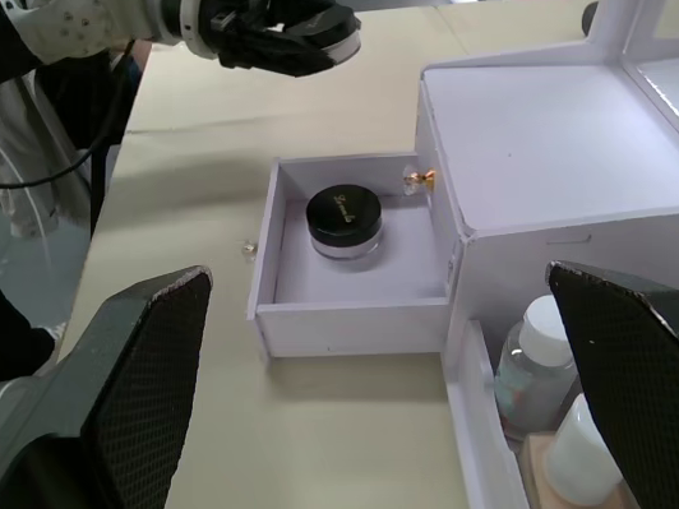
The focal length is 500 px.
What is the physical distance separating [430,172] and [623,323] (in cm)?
22.8

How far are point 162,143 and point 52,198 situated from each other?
84.6 cm

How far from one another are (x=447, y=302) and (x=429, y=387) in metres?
0.062

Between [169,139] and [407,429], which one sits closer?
[407,429]

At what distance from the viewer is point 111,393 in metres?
0.061

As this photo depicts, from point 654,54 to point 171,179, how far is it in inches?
15.34

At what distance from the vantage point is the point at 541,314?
0.664ft

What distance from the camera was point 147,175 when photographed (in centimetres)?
45.8

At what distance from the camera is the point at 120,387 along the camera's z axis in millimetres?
63

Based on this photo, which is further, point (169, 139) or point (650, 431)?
point (169, 139)

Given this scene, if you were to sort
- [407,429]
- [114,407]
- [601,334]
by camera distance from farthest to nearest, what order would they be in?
1. [407,429]
2. [601,334]
3. [114,407]

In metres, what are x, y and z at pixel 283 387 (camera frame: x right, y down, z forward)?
(-0.034, 0.082, 0.312)

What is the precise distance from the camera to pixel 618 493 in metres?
0.188

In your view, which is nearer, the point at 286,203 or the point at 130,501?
the point at 130,501

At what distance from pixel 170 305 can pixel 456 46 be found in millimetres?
614

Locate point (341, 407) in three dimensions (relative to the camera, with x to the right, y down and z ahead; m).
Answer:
(0.001, 0.091, 0.300)

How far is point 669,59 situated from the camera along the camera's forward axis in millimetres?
323

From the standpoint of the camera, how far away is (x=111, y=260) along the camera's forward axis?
38.9 centimetres

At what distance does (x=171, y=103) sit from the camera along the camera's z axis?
0.545 meters

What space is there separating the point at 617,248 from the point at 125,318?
0.740 ft

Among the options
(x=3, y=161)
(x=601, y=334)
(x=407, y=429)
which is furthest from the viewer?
(x=3, y=161)

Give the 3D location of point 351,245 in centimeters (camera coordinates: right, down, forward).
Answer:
(0.8, -0.6, 34.5)

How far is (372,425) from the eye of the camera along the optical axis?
0.957ft
